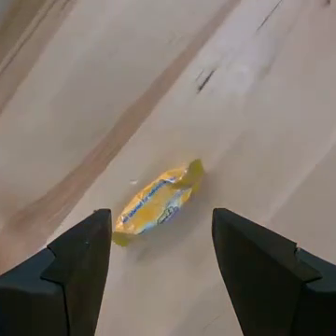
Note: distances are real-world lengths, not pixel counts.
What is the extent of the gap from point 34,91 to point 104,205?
68 millimetres

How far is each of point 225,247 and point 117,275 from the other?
8.9cm

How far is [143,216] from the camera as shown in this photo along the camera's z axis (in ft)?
0.482

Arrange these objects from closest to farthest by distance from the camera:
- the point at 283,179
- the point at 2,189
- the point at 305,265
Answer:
the point at 305,265
the point at 2,189
the point at 283,179

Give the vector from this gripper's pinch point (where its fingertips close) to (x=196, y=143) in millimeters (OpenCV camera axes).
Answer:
(15, -33, 51)

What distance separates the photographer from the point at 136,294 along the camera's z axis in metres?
0.167

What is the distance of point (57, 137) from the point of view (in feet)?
0.492

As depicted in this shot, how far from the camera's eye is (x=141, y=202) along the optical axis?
5.89 inches

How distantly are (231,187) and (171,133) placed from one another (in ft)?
0.142

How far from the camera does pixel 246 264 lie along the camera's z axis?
3.28 inches

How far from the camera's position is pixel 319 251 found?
17.8 centimetres

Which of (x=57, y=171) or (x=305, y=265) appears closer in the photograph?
(x=305, y=265)

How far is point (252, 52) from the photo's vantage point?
6.23 inches

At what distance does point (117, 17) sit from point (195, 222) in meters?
0.112

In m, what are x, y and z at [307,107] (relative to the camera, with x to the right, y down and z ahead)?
(0.073, -0.032, 0.166)

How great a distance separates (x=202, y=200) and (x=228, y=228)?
0.236ft

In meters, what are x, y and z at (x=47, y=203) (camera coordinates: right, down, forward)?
(-0.063, 0.019, 0.154)

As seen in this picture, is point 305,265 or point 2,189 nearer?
point 305,265

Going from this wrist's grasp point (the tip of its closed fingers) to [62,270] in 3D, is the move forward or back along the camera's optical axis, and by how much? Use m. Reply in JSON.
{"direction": "back", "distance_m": 0.050}

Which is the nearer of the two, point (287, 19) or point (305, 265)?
point (305, 265)

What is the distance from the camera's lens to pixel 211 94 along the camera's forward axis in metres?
0.158

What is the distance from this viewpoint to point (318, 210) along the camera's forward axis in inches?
6.88

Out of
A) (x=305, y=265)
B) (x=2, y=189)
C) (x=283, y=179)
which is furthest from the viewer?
(x=283, y=179)

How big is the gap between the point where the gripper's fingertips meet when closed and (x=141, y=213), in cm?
4.0

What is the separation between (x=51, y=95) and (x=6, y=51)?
30 millimetres

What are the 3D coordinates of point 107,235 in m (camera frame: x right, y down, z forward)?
(-0.018, 0.021, 0.091)

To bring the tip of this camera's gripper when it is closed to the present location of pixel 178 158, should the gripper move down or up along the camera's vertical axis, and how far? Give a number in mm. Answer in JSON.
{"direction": "up", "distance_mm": 25}
